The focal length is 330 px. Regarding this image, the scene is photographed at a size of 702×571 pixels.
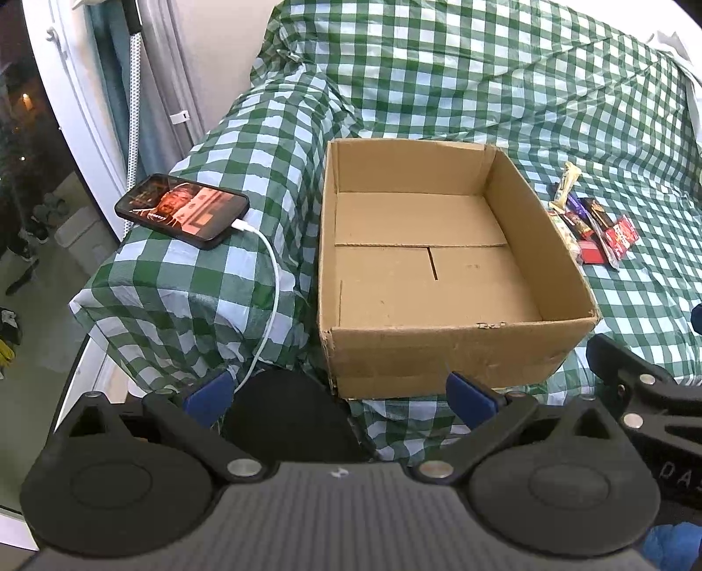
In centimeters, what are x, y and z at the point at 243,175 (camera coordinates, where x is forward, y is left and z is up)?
(36.4, 11.9, 14.3)

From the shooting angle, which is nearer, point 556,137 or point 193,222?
point 193,222

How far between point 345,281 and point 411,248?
113mm

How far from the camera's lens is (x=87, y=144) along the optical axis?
2.321 ft

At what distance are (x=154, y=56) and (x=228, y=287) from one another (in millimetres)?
717

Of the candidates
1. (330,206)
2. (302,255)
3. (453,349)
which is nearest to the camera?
(453,349)

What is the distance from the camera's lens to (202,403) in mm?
104

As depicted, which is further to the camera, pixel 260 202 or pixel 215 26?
pixel 215 26

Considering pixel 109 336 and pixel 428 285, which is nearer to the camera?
pixel 109 336

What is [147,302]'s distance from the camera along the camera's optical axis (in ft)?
0.895

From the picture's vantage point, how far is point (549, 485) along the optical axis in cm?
4.6

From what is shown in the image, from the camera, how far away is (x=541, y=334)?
0.868 feet

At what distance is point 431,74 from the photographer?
61.2 cm

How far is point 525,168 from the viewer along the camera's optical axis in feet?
2.092

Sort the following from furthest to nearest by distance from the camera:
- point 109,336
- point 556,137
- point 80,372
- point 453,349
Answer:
point 80,372
point 556,137
point 109,336
point 453,349

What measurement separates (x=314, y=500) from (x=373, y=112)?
806 millimetres

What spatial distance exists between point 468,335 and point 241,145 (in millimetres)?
369

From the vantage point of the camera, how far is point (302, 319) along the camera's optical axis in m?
0.360

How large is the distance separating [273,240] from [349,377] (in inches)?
6.60

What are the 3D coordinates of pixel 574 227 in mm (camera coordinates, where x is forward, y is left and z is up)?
(503, -449, 127)

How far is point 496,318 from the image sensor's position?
1.226 ft

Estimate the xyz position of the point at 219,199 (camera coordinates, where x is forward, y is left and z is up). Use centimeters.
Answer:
(31.6, 12.8, 9.9)

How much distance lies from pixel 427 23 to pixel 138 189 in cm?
69.5
